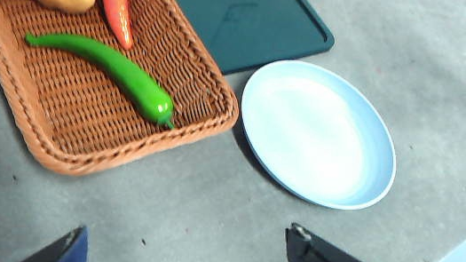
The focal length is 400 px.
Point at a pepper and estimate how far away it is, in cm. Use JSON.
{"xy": [106, 66], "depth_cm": 39.3}
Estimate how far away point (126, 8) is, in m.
0.430
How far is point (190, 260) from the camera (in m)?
0.358
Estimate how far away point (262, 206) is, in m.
0.410
